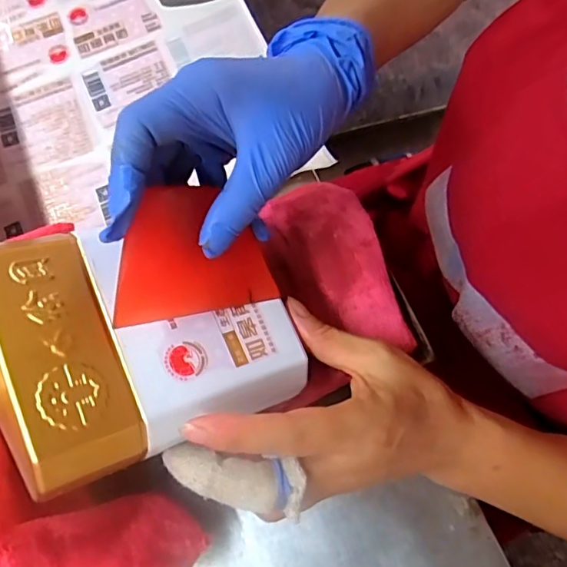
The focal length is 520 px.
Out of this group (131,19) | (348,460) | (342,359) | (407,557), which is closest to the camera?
(348,460)

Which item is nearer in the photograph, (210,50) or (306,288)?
(306,288)

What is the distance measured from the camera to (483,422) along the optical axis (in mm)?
278

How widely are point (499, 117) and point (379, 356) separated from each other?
15.3cm

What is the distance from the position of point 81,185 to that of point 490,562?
15.06 inches

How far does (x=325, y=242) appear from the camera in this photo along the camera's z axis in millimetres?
325

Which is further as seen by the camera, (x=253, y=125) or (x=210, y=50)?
(x=210, y=50)

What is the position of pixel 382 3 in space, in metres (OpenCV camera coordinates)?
(0.055, -0.156, 0.291)

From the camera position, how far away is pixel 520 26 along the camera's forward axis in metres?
0.29

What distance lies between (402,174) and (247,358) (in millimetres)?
317

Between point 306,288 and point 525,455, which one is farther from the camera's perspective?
point 306,288

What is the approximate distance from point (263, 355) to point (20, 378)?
0.351ft

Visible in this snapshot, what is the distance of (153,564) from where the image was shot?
0.840 feet

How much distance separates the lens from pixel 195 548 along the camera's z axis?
285 millimetres

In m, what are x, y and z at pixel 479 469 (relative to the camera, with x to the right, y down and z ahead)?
(0.104, 0.099, 0.277)

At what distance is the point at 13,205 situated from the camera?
15.68 inches

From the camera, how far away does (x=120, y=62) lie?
435 mm

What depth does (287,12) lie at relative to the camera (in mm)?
1109

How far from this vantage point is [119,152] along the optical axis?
0.21 meters

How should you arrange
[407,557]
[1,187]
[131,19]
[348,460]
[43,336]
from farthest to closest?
[131,19] → [1,187] → [407,557] → [348,460] → [43,336]

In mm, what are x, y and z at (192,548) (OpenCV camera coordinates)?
(-50, 144, 284)

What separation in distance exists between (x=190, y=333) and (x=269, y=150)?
9.2cm

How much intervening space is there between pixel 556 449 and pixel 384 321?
11.5 centimetres
